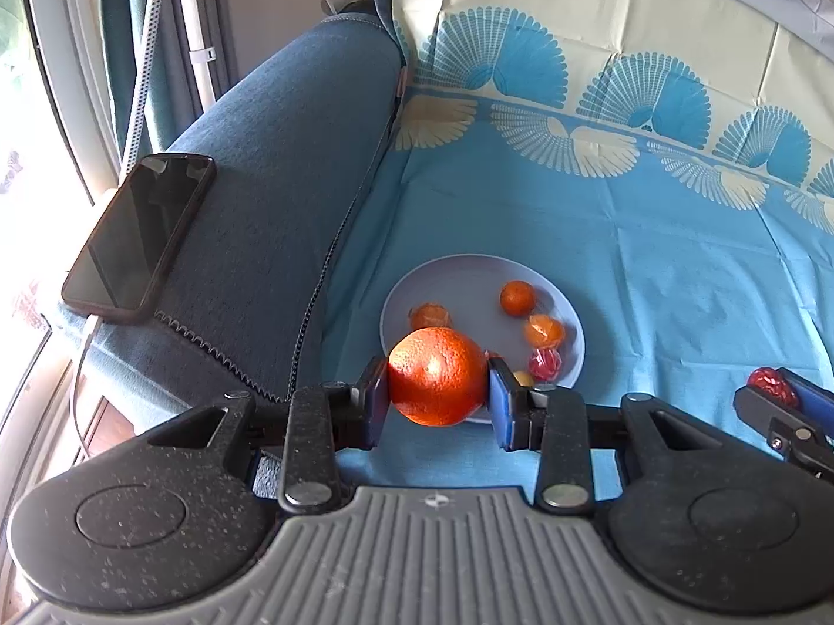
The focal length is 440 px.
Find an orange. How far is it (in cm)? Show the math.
Pixel: (438, 371)
Opposite edges: (438, 327), (438, 425)
Apparent size = 425 - 327 = 98 px
Physical size ≈ 3.1 cm
Depth = focal length · physical size / apparent size = 440 · 3.1 / 98 = 13.9 cm
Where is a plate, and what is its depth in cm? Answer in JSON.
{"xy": [467, 283], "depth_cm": 45.7}
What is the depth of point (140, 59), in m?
0.527
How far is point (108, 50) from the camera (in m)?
0.601
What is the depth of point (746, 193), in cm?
65.4
